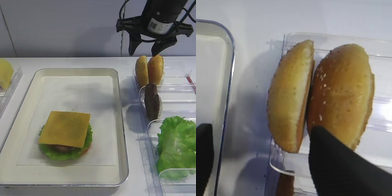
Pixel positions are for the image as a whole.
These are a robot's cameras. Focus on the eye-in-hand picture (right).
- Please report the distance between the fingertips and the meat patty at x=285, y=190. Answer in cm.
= 8.3
